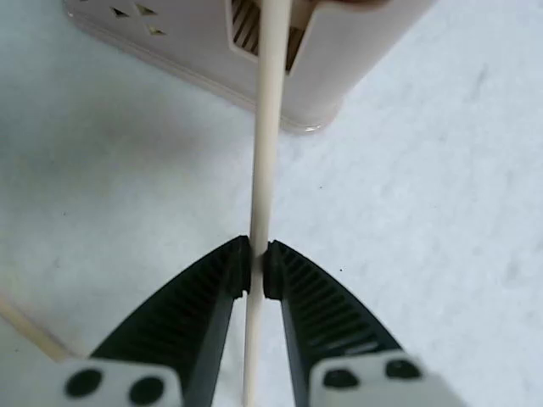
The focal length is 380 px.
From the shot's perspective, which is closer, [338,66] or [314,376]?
[314,376]

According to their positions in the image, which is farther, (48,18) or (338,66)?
(48,18)

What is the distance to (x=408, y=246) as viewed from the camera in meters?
0.20

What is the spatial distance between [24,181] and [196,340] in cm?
14.7

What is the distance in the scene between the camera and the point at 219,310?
0.10 m

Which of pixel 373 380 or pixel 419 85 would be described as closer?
pixel 373 380

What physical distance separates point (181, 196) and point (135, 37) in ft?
0.25

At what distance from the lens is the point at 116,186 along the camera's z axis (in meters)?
0.19

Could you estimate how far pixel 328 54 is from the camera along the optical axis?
4.37 inches

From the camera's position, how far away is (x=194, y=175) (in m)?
0.19

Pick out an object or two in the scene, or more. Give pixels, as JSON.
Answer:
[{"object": "single chopstick", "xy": [271, 101]}]

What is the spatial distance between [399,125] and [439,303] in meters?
0.10

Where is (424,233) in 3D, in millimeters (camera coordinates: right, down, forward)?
(77, 16, 204)

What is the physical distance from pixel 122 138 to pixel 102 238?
0.164 feet

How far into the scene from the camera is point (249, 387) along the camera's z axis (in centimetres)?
18.2

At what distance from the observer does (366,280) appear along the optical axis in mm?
199

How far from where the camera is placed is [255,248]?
13.7 centimetres

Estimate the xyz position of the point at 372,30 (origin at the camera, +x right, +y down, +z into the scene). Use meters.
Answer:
(0.022, -0.041, 0.092)
